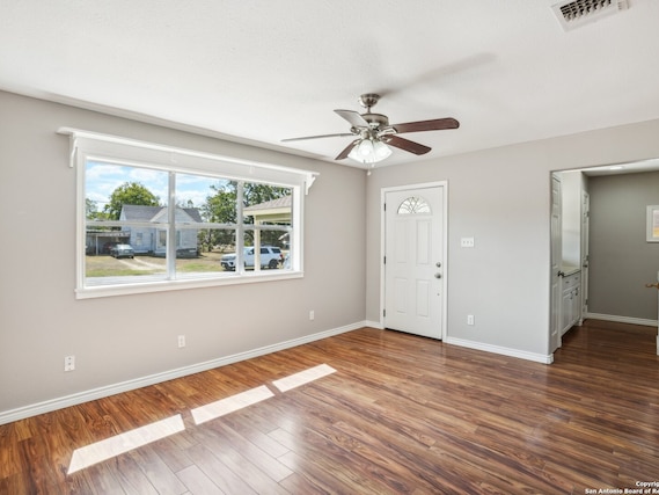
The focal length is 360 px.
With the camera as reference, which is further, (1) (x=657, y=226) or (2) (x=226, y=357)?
(1) (x=657, y=226)

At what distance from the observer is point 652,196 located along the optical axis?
5.75 meters

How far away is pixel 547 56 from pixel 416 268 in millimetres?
3226

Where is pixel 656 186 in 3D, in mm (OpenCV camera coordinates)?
(4960, -933, 5725)

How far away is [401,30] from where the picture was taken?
1.91 meters

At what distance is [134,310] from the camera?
10.4 ft

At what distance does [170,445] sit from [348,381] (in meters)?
1.65

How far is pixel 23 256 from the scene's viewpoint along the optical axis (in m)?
2.59

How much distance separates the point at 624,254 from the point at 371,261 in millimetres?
4115

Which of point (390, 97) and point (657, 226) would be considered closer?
point (390, 97)

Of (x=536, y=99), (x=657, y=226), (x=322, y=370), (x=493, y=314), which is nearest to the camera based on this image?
(x=536, y=99)

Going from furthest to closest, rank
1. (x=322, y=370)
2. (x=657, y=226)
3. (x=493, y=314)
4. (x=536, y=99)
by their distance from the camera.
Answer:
(x=657, y=226), (x=493, y=314), (x=322, y=370), (x=536, y=99)

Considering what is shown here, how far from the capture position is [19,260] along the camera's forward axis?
257 cm

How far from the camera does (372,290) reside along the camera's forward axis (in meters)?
5.59

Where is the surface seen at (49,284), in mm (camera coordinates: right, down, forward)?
(-2173, 288, 2700)

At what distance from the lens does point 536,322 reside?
4097mm

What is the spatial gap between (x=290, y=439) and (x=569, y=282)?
14.7ft

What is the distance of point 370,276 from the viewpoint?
5.60 metres

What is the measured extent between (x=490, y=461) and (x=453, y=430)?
0.37m

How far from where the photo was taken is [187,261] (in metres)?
3.64

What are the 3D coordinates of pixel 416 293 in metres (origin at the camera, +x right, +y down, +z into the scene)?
(1.20, 0.65, 5.09)

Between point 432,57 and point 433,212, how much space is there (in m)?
2.92

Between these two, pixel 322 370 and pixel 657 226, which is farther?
pixel 657 226
